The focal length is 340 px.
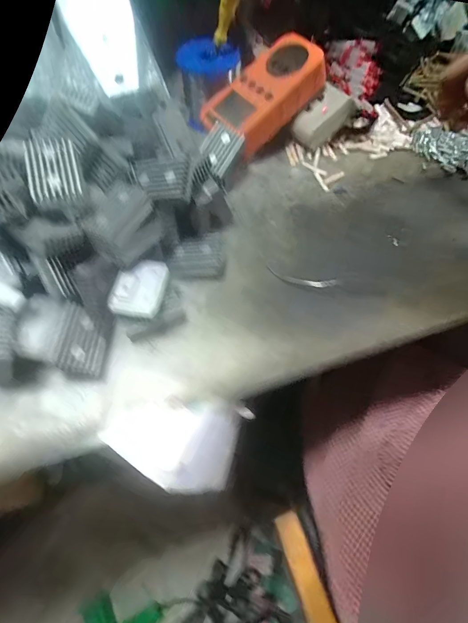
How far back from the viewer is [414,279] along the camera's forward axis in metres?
0.294

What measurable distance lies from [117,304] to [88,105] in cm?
15.0

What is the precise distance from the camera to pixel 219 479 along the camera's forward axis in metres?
0.265

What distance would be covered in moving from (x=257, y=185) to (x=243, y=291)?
5.13 inches

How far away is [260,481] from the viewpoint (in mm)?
903

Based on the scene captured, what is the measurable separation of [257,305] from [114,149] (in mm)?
161

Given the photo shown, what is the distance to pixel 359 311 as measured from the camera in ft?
0.913

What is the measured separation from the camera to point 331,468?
393mm

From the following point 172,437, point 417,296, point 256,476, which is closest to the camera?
point 172,437

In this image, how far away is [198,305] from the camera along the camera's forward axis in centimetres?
27.5

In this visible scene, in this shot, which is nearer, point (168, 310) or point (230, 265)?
point (168, 310)

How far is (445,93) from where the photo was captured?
271 mm

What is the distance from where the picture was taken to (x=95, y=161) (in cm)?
25.3

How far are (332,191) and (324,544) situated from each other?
0.379 metres

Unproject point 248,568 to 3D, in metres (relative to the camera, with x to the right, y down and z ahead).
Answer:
(0.034, 0.617, 0.826)

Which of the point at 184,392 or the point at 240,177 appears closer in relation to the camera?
the point at 184,392

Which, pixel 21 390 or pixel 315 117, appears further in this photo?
pixel 315 117

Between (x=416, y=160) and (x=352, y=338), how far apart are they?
9.43 inches

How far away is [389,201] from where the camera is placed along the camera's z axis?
34.0cm

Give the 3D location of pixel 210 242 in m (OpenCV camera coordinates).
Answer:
(-0.019, -0.057, 0.283)

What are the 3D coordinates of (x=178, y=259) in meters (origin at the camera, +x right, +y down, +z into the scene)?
(-0.046, -0.043, 0.284)

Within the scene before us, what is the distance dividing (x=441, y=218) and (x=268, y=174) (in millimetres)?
174

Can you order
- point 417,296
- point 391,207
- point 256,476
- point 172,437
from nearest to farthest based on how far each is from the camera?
point 172,437
point 417,296
point 391,207
point 256,476
